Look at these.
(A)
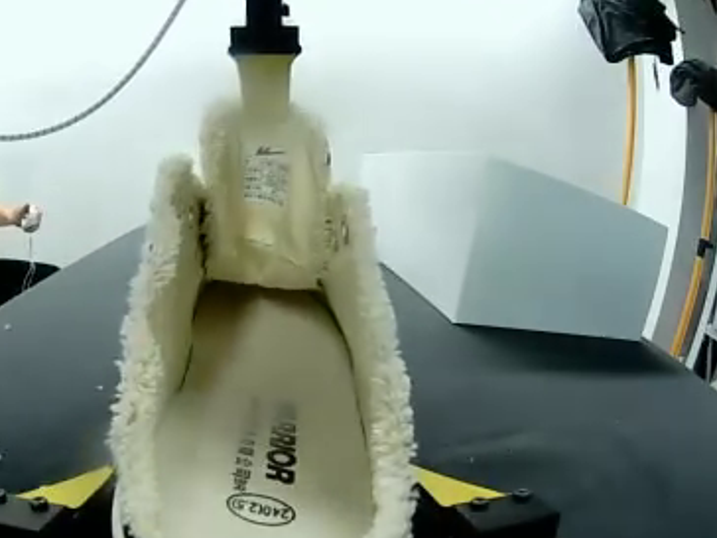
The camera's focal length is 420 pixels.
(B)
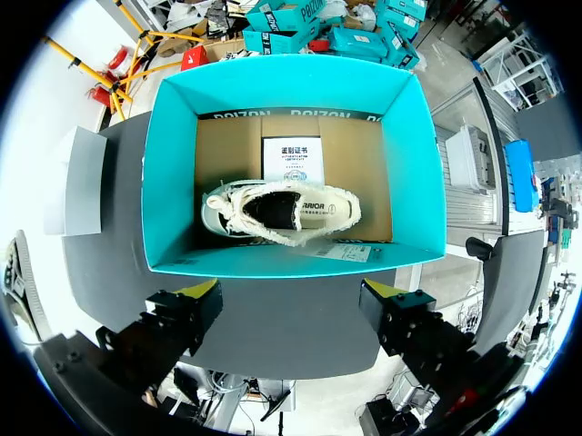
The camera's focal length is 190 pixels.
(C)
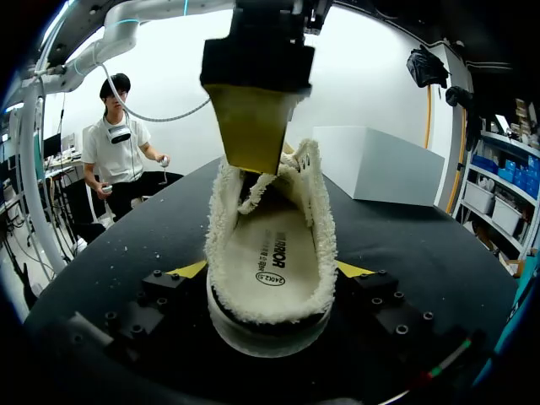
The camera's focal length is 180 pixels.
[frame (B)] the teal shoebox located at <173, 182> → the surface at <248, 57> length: 22.5 cm.
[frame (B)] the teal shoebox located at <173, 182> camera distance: 26.4 cm.
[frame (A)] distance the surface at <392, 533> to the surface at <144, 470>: 5.2 cm.
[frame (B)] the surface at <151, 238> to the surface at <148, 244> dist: 1.0 cm.
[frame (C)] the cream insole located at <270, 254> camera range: 12.0 cm.
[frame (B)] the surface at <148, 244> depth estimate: 19.8 cm.
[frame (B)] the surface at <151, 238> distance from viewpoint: 20.5 cm.
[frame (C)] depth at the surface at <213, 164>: 49.5 cm.
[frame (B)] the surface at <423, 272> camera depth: 115.3 cm.
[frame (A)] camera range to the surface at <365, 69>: 129.2 cm.
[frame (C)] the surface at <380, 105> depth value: 111.2 cm.
